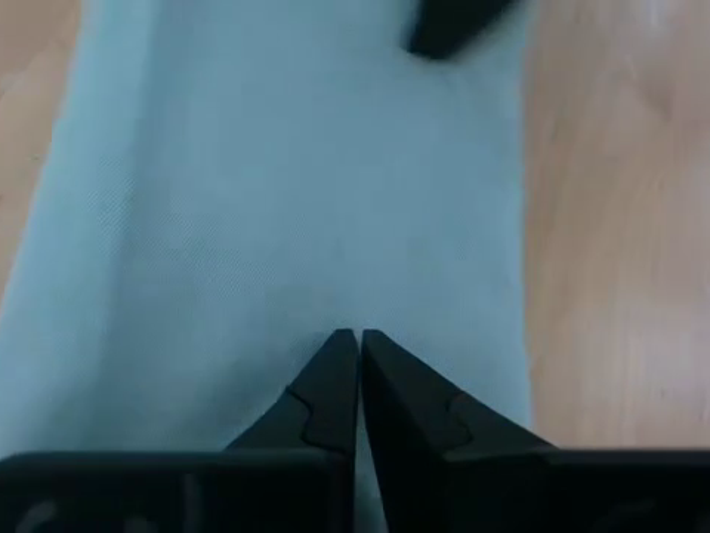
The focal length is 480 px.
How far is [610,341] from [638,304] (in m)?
0.02

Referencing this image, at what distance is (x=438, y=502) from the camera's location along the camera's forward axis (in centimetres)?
6.1

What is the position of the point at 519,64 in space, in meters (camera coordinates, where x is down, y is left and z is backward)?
(-0.068, -0.055, -0.166)

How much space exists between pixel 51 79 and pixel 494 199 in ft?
0.40

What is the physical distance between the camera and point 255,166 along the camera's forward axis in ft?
0.40

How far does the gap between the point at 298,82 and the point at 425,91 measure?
40 millimetres

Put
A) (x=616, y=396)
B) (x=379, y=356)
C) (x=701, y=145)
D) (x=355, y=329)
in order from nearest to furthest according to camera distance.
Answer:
(x=379, y=356) → (x=355, y=329) → (x=616, y=396) → (x=701, y=145)

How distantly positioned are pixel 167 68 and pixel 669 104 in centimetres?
18.0

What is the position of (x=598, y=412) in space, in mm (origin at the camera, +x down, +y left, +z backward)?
(41, -67, -138)

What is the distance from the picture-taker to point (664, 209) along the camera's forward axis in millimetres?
171

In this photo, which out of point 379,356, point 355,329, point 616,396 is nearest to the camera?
point 379,356

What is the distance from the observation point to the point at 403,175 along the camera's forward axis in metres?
0.14

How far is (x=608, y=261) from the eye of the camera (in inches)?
6.10

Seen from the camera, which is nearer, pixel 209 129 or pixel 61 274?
pixel 61 274

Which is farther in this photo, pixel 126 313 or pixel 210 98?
pixel 210 98

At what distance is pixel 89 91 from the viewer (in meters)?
0.11

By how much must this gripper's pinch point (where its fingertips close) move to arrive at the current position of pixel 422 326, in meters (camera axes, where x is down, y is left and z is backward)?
(-0.005, -0.016, -0.015)

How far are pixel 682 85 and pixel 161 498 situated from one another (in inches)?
9.08

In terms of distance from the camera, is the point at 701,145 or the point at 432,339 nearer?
the point at 432,339

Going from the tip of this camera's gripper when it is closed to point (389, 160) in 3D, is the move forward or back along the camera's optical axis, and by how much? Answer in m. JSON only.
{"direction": "forward", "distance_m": 0.026}

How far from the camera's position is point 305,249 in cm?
12.0

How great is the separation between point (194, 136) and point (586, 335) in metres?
0.12

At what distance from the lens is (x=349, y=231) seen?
12.5cm

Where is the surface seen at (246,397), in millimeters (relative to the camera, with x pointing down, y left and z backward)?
(29, 25, -106)

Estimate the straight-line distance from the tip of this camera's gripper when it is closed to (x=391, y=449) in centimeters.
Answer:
3.0

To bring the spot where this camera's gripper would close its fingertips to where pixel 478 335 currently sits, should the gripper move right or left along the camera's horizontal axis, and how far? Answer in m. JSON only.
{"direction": "right", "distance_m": 0.032}

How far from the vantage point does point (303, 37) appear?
0.14m
